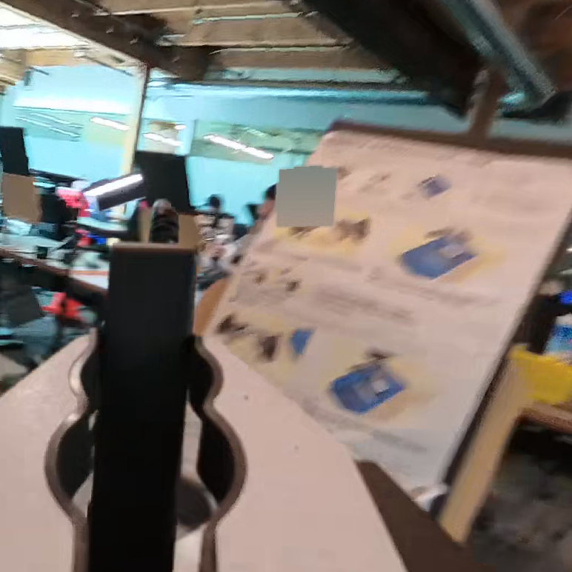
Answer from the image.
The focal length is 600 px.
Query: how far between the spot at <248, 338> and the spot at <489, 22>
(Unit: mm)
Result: 5007 millimetres.
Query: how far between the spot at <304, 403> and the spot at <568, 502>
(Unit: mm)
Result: 3357 millimetres.
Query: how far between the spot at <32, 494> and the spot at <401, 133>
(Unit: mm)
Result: 742 millimetres.
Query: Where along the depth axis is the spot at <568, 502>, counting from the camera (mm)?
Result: 3437 millimetres.
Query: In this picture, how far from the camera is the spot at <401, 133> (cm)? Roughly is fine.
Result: 78 centimetres.
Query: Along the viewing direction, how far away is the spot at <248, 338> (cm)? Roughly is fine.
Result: 65 centimetres.
